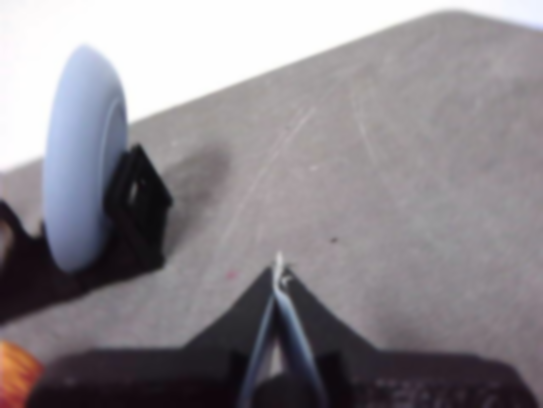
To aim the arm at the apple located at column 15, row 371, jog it 161 mm to the left and 109 mm down.
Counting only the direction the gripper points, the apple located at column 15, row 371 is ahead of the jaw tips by 66 mm.
